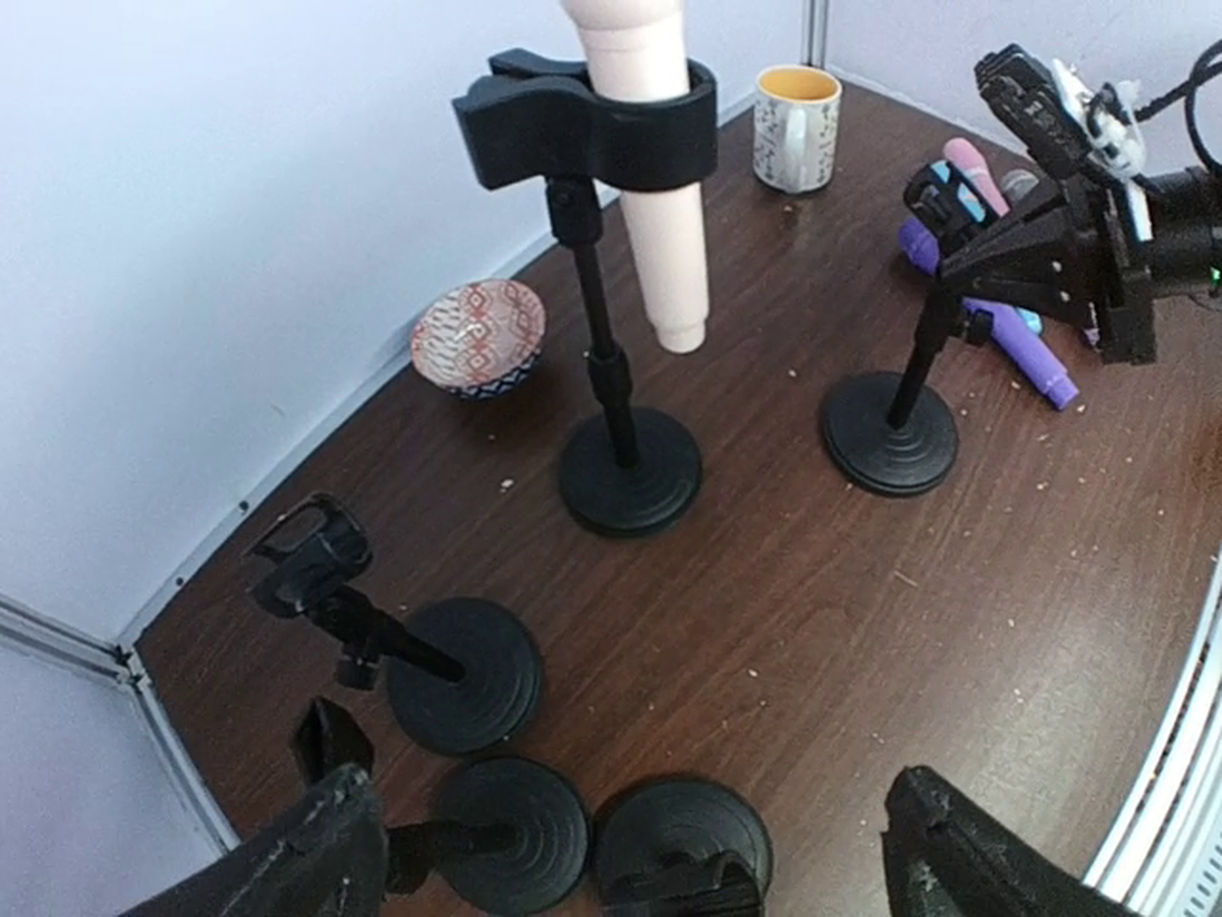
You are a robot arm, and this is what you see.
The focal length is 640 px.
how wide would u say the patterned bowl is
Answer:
11.2cm
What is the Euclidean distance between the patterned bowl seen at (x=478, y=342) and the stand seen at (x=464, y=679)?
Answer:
29.8cm
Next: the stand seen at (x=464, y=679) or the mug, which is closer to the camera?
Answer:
The stand
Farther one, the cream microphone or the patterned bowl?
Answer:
The patterned bowl
